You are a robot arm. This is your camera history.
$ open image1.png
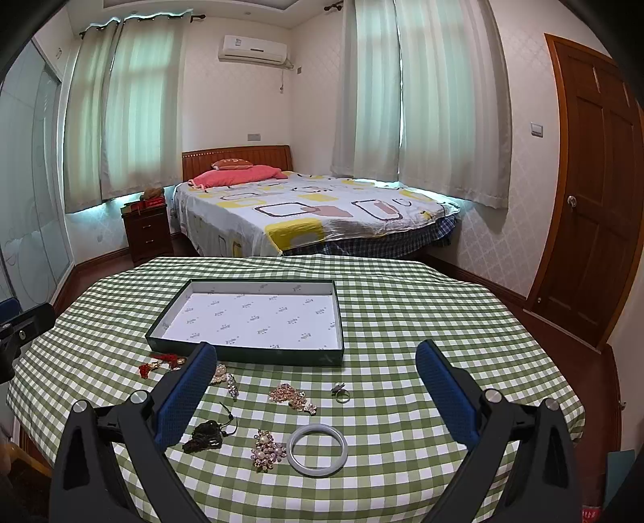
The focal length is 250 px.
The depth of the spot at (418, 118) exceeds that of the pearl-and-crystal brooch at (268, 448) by 1.23 metres.
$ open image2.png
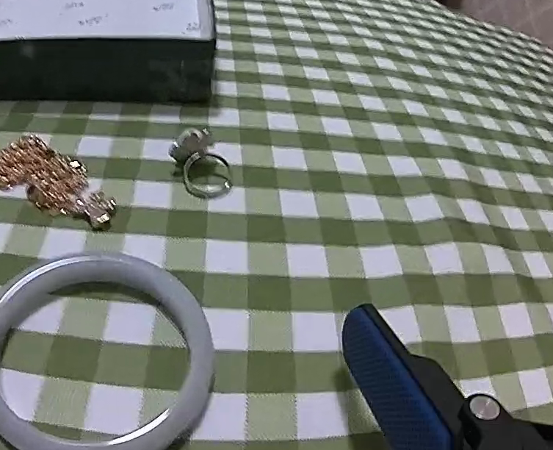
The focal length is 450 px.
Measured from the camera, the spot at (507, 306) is 0.16 metres away.
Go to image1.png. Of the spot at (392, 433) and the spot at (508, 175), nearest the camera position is the spot at (392, 433).
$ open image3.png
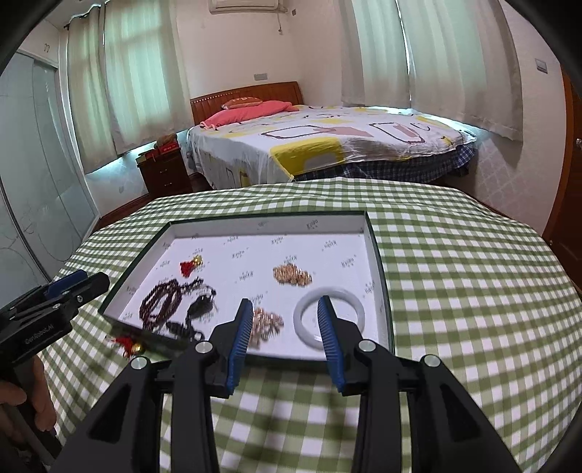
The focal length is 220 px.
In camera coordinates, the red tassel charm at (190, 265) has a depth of 0.30 metres.
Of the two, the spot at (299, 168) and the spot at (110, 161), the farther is the spot at (110, 161).
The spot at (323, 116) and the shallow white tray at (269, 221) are 1.14 metres apart.
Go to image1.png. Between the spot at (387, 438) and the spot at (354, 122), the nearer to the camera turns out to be the spot at (387, 438).
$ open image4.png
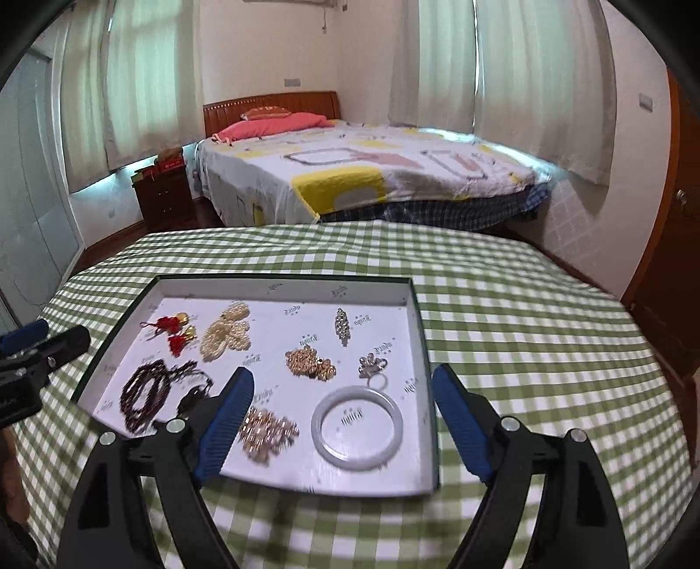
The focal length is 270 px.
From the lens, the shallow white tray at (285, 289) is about 0.30 metres away.
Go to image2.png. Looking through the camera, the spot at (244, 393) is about 0.12 metres away.
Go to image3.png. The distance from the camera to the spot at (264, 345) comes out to 0.20 metres.
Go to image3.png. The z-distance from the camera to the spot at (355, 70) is 1.45 metres.
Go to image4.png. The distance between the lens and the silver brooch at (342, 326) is 0.27 metres.
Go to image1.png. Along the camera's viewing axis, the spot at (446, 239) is 1.62 metres out.
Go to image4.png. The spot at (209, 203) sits 2.11 metres from the camera.
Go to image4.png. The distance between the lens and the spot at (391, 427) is 0.19 metres.
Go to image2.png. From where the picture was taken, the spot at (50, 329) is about 0.12 metres away.
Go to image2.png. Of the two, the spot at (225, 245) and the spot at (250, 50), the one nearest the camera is the spot at (225, 245).
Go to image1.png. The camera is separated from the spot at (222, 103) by 2.17 metres.
